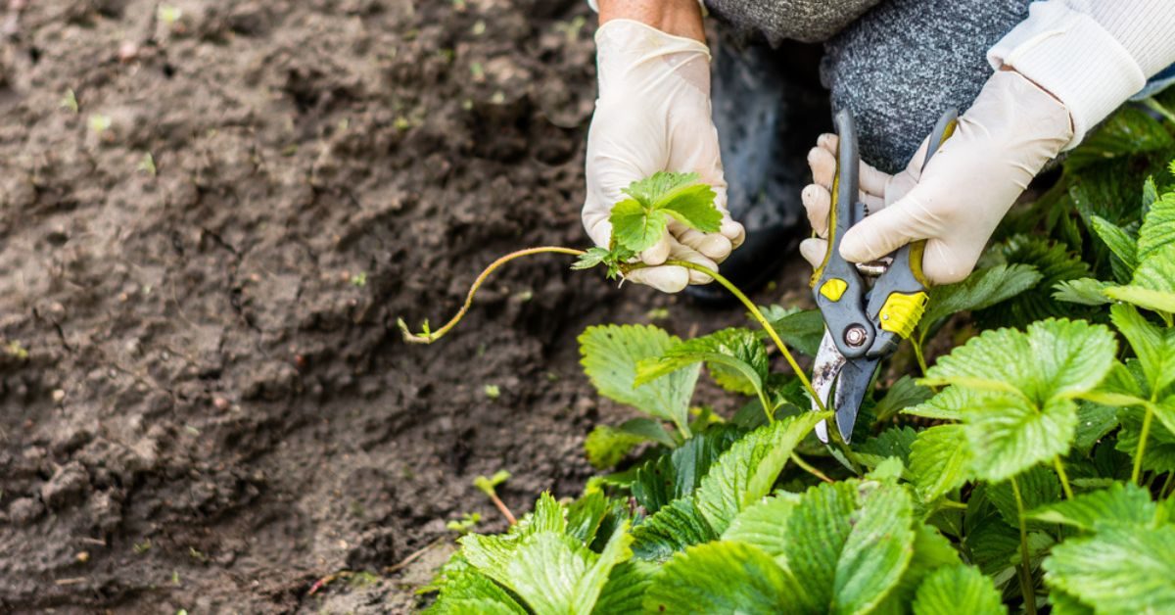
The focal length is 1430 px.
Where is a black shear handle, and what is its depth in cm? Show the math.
Location: (904, 274)
Opposite edges: (880, 356), (951, 110)
Span in pixels = sqrt((951 - 880)**2 + (356 - 110)**2) = 256 px
True span ~ 15.2 cm
Distance = focal length * true span / span in pixels = 1430 * 15.2 / 256 = 84.9 cm
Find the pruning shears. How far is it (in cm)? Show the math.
Location: (862, 291)
Opposite edges: (845, 441), (852, 117)
Span in pixels = sqrt((852 - 845)**2 + (441 - 117)**2) = 324 px
True span ~ 19.3 cm
Distance = focal length * true span / span in pixels = 1430 * 19.3 / 324 = 85.2 cm
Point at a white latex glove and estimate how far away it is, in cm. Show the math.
Location: (948, 181)
Opposite edges: (810, 261), (1068, 113)
Span in pixels = sqrt((1068 - 810)**2 + (261 - 113)**2) = 297 px
True span ~ 17.6 cm
Distance = focal length * true span / span in pixels = 1430 * 17.6 / 297 = 84.7 cm
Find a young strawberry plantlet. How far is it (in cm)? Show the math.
Location: (629, 242)
Opposite edges: (396, 320), (717, 228)
Span in pixels = sqrt((717 - 396)**2 + (320 - 228)**2) = 334 px
True span ~ 18.0 cm
Distance = focal length * true span / span in pixels = 1430 * 18.0 / 334 = 77.1 cm
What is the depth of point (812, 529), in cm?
66.4
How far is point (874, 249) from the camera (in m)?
0.845
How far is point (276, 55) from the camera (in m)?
1.131
